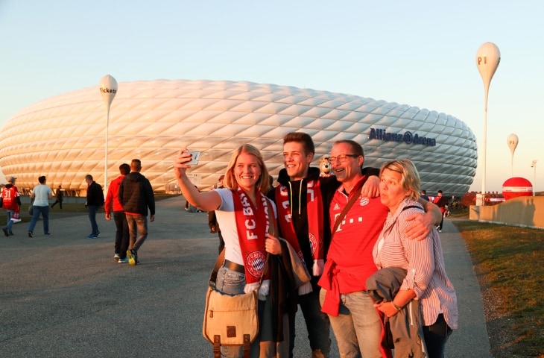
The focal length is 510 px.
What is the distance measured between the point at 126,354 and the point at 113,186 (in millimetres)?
6364

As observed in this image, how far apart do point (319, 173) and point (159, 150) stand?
41698 mm

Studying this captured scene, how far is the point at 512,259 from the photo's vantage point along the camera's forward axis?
9.30 meters

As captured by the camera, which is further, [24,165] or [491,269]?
[24,165]

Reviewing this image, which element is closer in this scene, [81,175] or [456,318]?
[456,318]

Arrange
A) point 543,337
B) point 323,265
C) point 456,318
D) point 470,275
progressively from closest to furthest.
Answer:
point 456,318, point 323,265, point 543,337, point 470,275

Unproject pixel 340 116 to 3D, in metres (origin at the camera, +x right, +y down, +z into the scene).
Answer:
(6.38, -5.76, 47.59)

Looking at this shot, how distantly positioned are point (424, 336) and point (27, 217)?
1867cm

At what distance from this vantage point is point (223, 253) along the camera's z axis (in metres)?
2.88

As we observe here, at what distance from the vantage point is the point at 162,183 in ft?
145

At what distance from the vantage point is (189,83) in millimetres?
47219

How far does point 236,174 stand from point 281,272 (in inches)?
23.8

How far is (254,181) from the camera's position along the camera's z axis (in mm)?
2920

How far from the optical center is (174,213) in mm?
22828

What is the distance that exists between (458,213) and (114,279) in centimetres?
3106

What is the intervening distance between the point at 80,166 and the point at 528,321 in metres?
46.1

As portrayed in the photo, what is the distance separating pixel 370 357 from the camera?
9.12 feet

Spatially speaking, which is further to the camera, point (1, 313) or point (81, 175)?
point (81, 175)

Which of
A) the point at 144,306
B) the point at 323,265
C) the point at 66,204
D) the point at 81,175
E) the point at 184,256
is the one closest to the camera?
the point at 323,265

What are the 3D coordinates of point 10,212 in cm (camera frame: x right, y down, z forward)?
(-689, 89, 1354)

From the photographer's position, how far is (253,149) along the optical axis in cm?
294

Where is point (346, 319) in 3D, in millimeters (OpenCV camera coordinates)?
(426, 798, 2924)

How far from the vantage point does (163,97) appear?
45219mm
